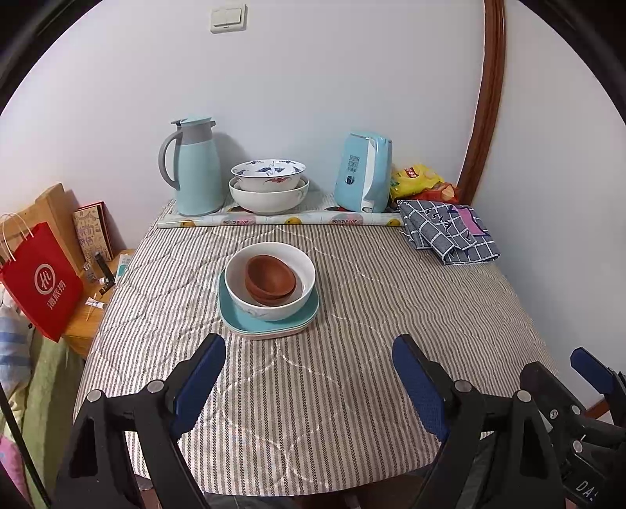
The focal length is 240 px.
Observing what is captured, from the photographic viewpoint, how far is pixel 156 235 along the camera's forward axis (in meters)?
0.477

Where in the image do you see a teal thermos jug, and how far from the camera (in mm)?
(195, 163), 462 mm

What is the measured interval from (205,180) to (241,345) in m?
0.397

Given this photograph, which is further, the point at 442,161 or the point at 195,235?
the point at 442,161

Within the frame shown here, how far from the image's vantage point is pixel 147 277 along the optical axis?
15.21 inches

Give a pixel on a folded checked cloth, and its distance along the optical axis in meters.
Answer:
(450, 230), 0.522 meters

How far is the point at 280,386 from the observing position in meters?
0.275

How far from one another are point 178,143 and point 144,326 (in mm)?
397

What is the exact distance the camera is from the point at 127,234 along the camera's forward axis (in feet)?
2.205

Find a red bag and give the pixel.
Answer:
(42, 281)

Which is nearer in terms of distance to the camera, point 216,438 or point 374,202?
point 216,438

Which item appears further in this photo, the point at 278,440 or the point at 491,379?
the point at 491,379

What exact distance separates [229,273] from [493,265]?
2.079 feet

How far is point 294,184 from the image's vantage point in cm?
52.7

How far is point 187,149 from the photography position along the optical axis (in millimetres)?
437

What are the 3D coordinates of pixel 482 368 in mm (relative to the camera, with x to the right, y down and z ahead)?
(286, 158, 296)

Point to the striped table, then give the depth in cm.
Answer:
[352,333], 34.4 cm

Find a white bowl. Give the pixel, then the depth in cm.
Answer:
(288,305), 28.6 cm

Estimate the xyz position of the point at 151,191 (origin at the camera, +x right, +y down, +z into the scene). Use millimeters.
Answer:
(-490, -250, 599)

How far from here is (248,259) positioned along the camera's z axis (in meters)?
0.343

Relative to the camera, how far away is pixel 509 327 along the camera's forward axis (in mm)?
355

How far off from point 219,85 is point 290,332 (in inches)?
24.11
